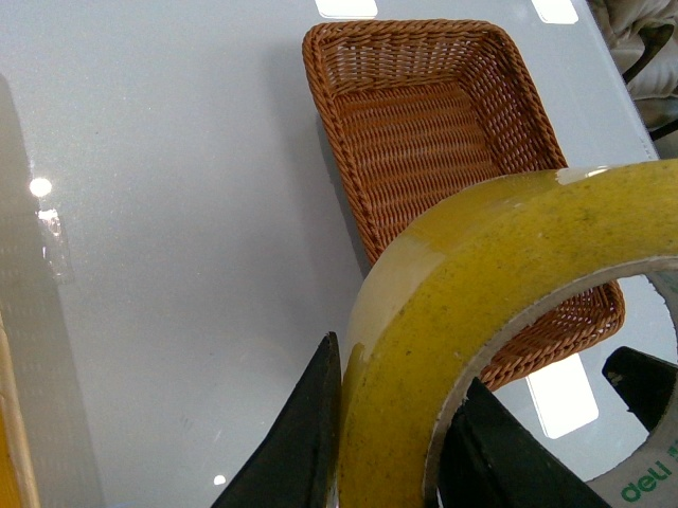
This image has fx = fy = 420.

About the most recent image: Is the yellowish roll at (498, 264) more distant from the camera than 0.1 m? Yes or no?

No.

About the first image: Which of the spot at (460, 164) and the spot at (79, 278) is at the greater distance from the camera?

The spot at (460, 164).

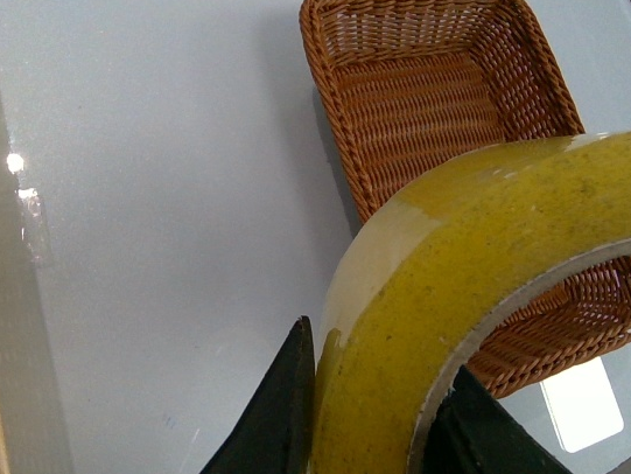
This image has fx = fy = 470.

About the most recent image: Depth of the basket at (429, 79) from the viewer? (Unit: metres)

0.46 m.

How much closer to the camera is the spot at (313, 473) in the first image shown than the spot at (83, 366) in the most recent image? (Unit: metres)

0.25 m.

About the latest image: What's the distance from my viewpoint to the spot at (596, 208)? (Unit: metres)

0.07 m.

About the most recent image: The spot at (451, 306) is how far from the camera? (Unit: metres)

0.07 m.

